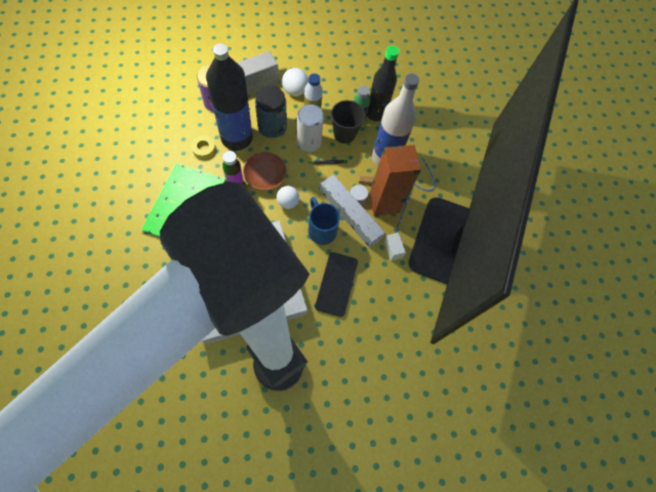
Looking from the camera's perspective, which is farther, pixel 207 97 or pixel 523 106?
pixel 207 97

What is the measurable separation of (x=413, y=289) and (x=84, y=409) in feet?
2.891

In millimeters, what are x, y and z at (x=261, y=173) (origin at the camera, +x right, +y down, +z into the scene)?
(-173, -190, 1221)

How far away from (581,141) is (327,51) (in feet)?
2.529

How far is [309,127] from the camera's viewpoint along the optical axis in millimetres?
1156

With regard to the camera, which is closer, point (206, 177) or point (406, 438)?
point (406, 438)

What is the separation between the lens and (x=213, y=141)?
1.230 m

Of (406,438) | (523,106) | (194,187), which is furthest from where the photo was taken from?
(194,187)

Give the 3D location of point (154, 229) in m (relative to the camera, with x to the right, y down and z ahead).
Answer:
(-0.426, -0.042, 1.136)

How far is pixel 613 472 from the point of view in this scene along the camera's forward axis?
1.015 meters

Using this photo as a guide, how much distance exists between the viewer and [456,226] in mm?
1197

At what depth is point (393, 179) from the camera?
103.7cm

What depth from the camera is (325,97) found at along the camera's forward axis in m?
1.332

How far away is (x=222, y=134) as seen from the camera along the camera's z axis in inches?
47.03

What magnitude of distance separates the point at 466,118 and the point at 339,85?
0.373m

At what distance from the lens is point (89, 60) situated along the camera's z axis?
1324 millimetres

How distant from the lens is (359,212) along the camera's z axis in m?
1.158

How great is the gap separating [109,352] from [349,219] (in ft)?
2.836

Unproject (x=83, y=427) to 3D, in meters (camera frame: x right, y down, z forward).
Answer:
(-0.186, 0.138, 0.351)

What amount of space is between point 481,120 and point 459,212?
0.314 m

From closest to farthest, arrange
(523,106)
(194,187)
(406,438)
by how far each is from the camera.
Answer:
(523,106), (406,438), (194,187)

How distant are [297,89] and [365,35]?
0.329m
